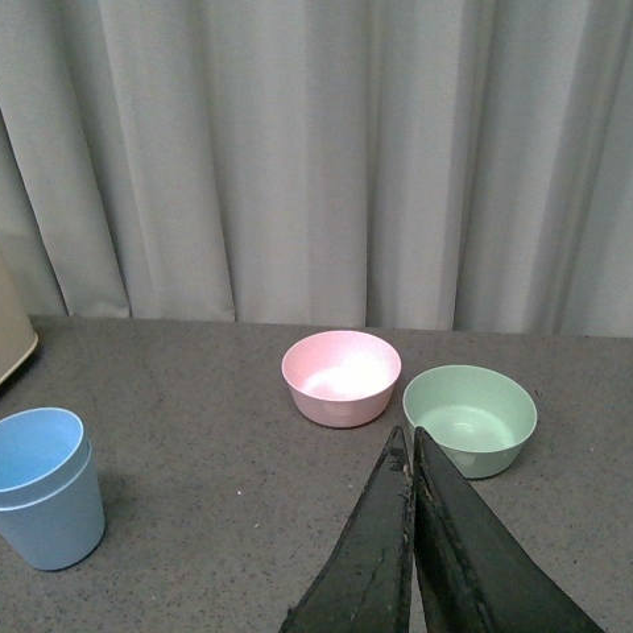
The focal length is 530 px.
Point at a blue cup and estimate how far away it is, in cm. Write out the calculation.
Location: (50, 449)
Endpoints: (2, 420), (84, 557)
Size in the image = √((84 - 2)² + (557 - 420)²) = 160 px
Physical size ≈ 11.7 cm
Distance from the camera = focal length × physical size / size in the image = 530 × 11.7 / 160 = 38.8 cm
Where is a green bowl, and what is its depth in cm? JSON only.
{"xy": [478, 414], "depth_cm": 52.5}
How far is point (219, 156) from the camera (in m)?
0.599
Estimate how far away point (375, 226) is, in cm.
64.6
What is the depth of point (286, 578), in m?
0.380
